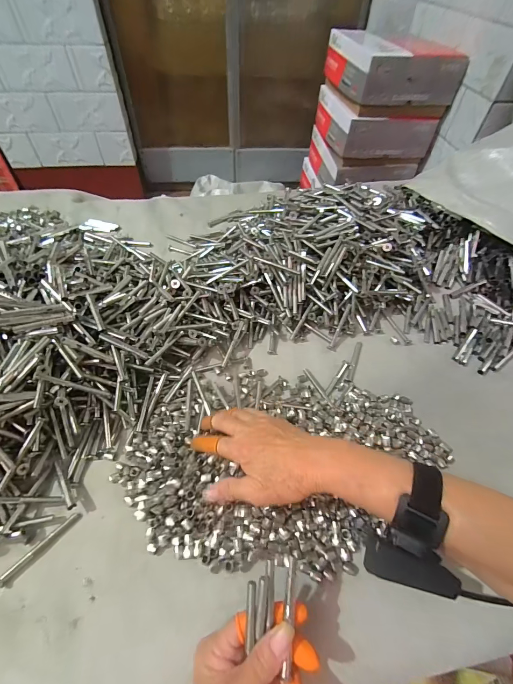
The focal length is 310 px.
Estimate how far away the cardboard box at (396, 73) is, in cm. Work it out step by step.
Endpoints: (324, 62), (460, 85)
Real size ≈ 44.5 cm
Size in the image = sqrt((460 - 324)^2 + (85 - 62)^2) = 138 px
Depth = focal length * real size / size in the image = 310 * 44.5 / 138 = 100.0 cm
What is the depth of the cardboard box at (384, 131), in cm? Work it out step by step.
Endpoints: (316, 113), (429, 149)
Real size ≈ 42.3 cm
Size in the image = sqrt((429 - 316)^2 + (149 - 113)^2) = 119 px
Depth = focal length * real size / size in the image = 310 * 42.3 / 119 = 110.2 cm
